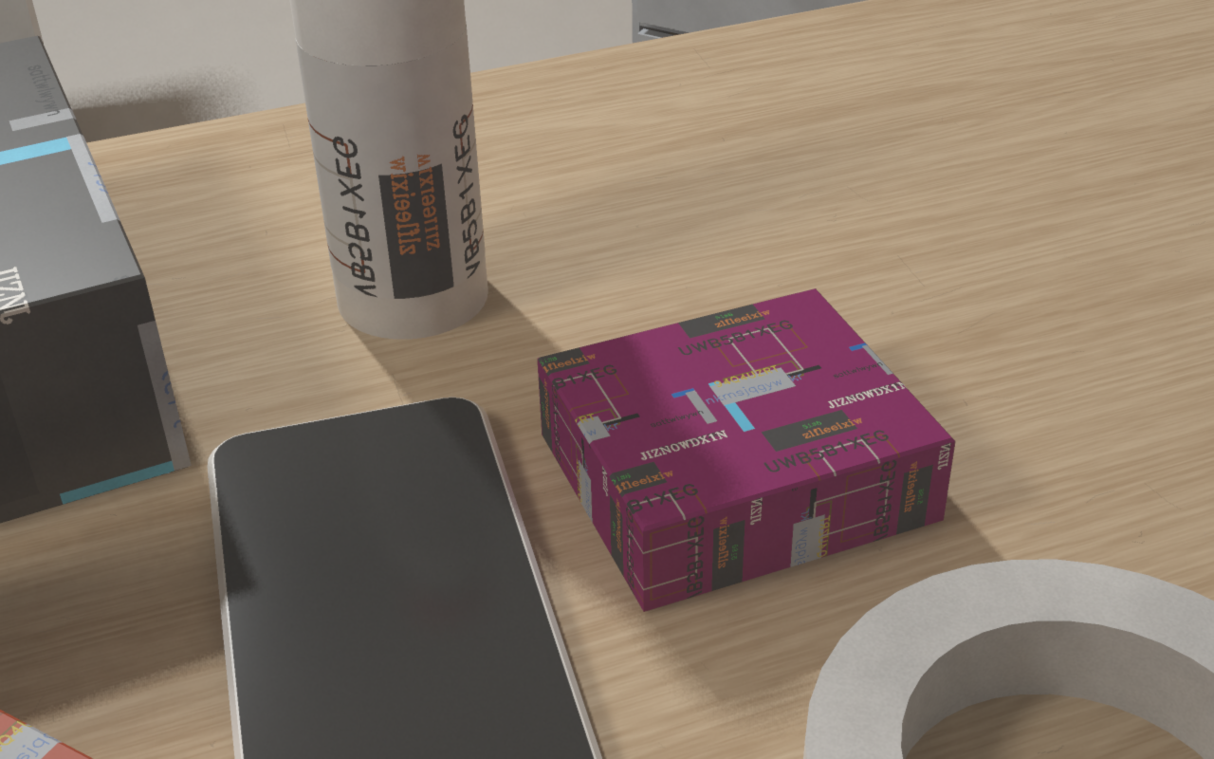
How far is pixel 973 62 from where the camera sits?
1.986 feet

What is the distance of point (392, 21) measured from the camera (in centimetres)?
40.2

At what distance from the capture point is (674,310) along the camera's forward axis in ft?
1.550

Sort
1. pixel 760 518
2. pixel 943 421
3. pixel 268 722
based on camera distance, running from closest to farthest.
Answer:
pixel 268 722, pixel 760 518, pixel 943 421

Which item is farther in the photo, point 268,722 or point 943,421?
point 943,421

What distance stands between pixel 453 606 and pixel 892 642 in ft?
0.340

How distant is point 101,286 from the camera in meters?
0.376

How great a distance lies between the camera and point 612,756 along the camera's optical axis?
336mm

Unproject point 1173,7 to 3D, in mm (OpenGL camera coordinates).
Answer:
(239, 157, -643)

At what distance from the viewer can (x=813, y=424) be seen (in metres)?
0.382

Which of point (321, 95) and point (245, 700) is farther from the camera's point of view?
point (321, 95)

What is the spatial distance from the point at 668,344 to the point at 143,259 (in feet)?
0.640

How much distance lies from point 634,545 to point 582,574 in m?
0.024

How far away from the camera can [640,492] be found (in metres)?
0.363

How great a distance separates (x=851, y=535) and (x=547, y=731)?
9.8cm

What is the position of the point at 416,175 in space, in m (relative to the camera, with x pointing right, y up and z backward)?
(-0.054, 0.058, -0.431)

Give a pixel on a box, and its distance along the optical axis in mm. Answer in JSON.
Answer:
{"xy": [740, 445], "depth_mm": 376}

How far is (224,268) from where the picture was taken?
0.497m
